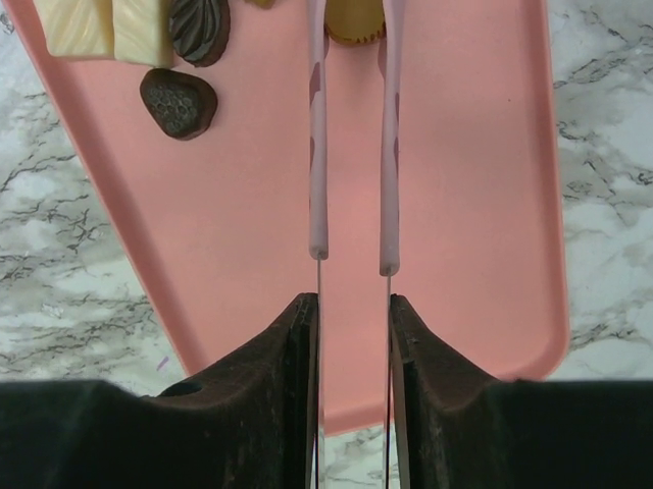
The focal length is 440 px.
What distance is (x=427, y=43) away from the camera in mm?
201

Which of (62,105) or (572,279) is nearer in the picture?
(62,105)

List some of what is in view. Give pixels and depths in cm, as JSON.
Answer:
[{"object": "cream squares", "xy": [109, 24], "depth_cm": 19.2}, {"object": "pink tray", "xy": [467, 183], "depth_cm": 22.5}]

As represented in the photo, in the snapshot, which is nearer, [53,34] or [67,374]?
[53,34]

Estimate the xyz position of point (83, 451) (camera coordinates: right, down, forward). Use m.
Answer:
(-0.017, 0.015, 0.033)

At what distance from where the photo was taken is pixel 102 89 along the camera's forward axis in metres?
0.212

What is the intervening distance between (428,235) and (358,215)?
4.0 cm

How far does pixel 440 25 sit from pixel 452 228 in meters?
0.100

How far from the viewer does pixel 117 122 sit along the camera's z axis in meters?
0.218

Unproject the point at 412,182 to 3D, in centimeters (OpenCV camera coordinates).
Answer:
(4.5, -3.2, 22.6)

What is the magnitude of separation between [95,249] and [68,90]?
0.266 feet

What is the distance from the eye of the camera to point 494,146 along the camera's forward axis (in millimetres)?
217

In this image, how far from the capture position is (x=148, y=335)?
267mm

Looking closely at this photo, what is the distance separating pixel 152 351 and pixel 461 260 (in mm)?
188

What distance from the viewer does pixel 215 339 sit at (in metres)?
0.264

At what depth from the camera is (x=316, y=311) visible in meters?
0.129

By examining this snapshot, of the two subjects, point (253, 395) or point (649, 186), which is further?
point (649, 186)

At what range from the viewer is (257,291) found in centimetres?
25.2
